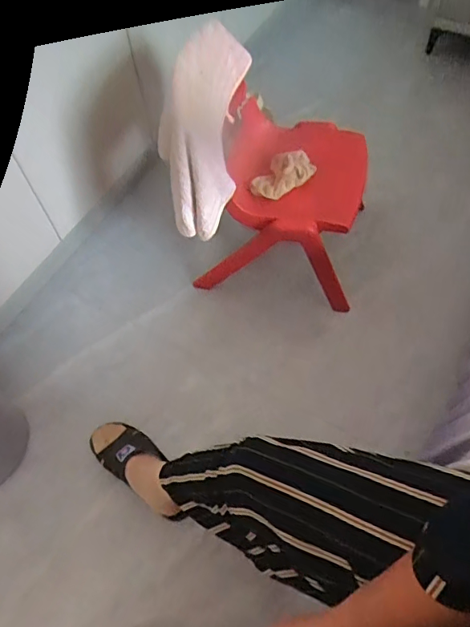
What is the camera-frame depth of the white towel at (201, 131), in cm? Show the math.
Edges: (214, 21), (186, 237)
Physical span across the view ≈ 40.1 cm
Apparent span = sqrt((214 - 186)^2 + (237 - 21)^2) = 218 px
Focal length ≈ 490 px
Depth = focal length * physical span / apparent span = 490 * 40.1 / 218 = 90.1 cm
